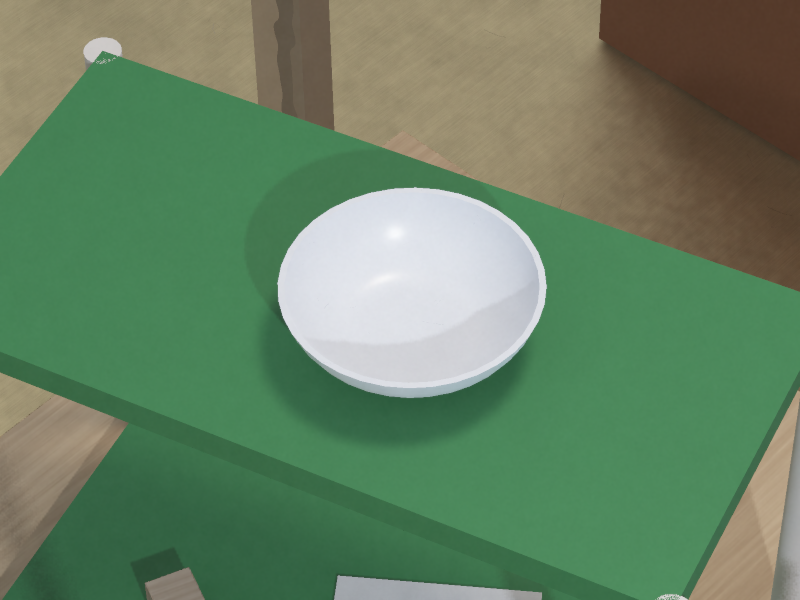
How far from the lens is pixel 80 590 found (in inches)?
59.81

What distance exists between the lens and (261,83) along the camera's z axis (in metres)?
2.475

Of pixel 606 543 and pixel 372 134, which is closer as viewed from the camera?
pixel 606 543

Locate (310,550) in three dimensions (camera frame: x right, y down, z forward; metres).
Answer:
(-0.048, 0.136, 1.535)

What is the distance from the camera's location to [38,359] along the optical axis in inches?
50.07

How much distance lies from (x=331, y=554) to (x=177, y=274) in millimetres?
280

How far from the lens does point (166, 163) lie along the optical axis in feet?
4.437

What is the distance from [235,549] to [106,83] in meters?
0.288

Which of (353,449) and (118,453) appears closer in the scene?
(353,449)

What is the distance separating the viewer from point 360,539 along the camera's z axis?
1539 millimetres

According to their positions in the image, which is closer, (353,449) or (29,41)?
(353,449)

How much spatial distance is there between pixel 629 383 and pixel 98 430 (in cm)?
44.9

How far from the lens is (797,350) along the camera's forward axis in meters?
1.270

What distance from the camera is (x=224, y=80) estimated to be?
288.7 cm

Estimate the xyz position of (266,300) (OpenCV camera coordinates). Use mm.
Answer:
(-61, 0, 1294)

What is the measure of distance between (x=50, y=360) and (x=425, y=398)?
170mm

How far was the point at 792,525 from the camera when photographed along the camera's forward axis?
1400mm
